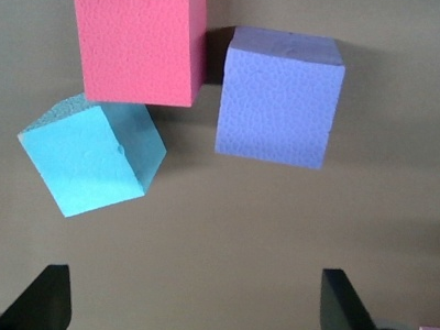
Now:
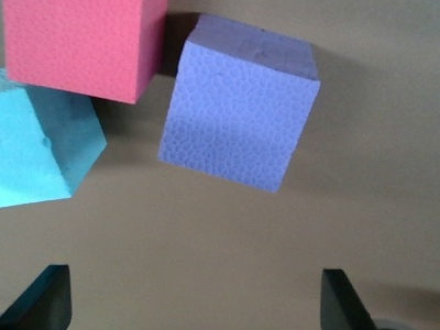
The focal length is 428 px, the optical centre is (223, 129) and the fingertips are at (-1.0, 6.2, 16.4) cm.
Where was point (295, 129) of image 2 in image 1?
[329, 110]
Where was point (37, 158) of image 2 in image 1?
[115, 164]
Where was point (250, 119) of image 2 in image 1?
[289, 106]
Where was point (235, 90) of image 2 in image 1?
[274, 83]
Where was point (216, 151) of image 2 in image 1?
[264, 138]
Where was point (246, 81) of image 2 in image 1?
[282, 74]
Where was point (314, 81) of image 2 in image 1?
[339, 67]
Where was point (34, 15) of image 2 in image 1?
[104, 44]
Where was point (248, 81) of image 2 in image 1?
[283, 74]
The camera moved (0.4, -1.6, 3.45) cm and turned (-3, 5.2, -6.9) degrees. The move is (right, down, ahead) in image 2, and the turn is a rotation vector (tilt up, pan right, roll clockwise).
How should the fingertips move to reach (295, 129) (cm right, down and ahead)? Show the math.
Match in image 1: (329, 110)
Lens distortion: small
Without the rotation = (329, 110) rotated by (3, -5.2, 6.9) degrees = (292, 98)
Shift in y = 98 - 129 = -31 px
Pixels from centre = 98 - 129 = -31 px
Depth = (focal length * move down - pixels from centre * move ahead) / shift = (428 * (-1.6) - (-31) * 3.45) / (-31) = (-684.8 - (-106.95)) / (-31) = -577.85 / (-31) = 18.6 cm
Right of the camera = (x - centre x) * depth / focal length = (295 - 223) * 18.6 / 428 = 3.1 cm
Down from the camera = (y - centre y) * depth / focal length = (129 - 129) * 18.6 / 428 = 0.0 cm
Offset = (right, down, depth) - fingertips = (3.1, 0.0, 18.6) - (-1.0, 6.2, 16.4) = (4.1, -6.2, 2.2) cm
Would closing now pinch that exact spot? no
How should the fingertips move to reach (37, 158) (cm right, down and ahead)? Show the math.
Match in image 1: (115, 164)
Lens distortion: small
Without the rotation = (115, 164) rotated by (3, -5.2, 6.9) degrees = (71, 126)
Shift in x = 71 - 37 = 34 px
Pixels from centre = 71 - 223 = -152 px
Depth = (focal length * move right - pixels from centre * move ahead) / shift = (428 * 0.4 - (-152) * 3.45) / 34 = (171.2 - (-524.4)) / 34 = 695.6 / 34 = 20.5 cm
Right of the camera = (x - centre x) * depth / focal length = (37 - 223) * 20.5 / 428 = -8.9 cm
Down from the camera = (y - centre y) * depth / focal length = (158 - 129) * 20.5 / 428 = 1.4 cm
Offset = (right, down, depth) - fingertips = (-8.9, 1.4, 20.5) - (-1.0, 6.2, 16.4) = (-7.9, -4.8, 4.1) cm
Would closing now pinch that exact spot? no
